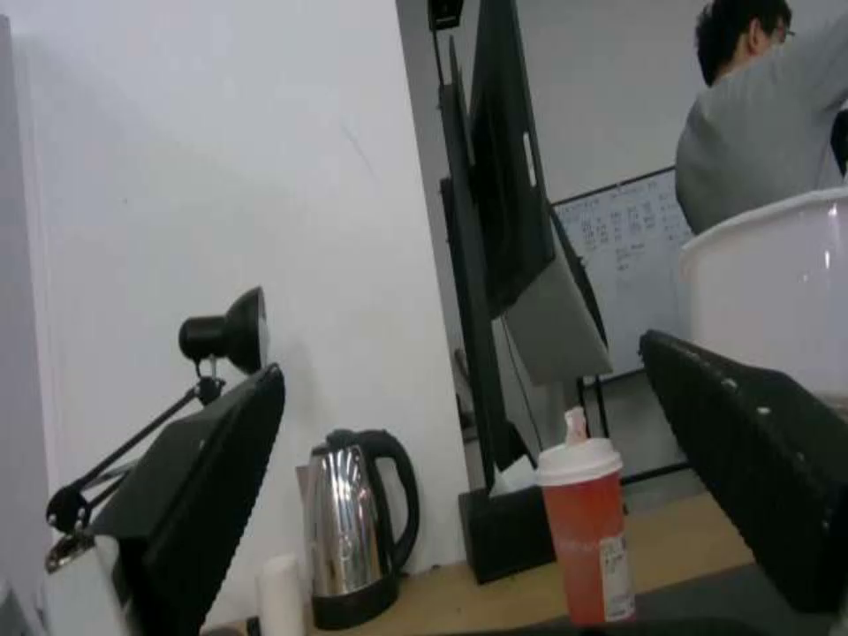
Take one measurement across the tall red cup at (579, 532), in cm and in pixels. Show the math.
True size ≈ 6.8 cm
Endpoints: (551, 535), (623, 528)
Size in the image = √((623 − 551)² + (535 − 528)²) = 72 px
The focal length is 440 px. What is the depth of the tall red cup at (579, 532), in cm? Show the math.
Distance from the camera = focal length × true size ÷ size in the image = 440 × 6.8 ÷ 72 = 41.6 cm
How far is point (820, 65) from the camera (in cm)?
106.7
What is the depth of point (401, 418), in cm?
88.7
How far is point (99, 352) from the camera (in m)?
0.917
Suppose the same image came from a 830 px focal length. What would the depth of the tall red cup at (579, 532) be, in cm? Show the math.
Distance from the camera = focal length × true size ÷ size in the image = 830 × 6.8 ÷ 72 = 78.4 cm
